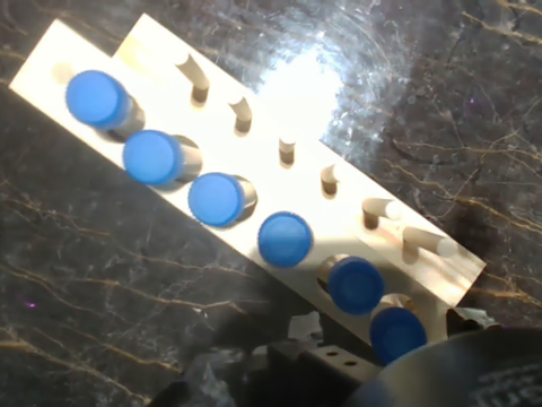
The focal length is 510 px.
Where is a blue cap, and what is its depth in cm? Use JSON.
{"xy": [283, 233], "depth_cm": 19.0}
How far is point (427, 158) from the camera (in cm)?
30.1
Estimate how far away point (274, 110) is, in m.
0.297
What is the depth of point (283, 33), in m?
0.295
